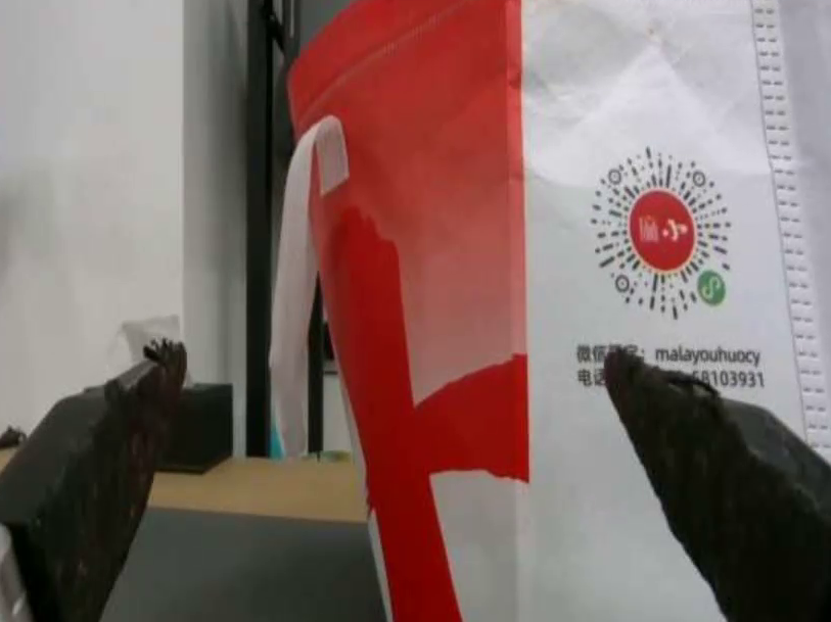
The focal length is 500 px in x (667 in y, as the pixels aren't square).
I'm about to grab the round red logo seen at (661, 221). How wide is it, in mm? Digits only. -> 23
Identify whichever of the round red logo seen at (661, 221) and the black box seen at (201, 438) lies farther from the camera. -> black box
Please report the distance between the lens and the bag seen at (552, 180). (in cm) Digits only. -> 17.8
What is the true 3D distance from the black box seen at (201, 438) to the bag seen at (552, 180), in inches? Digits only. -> 26.4
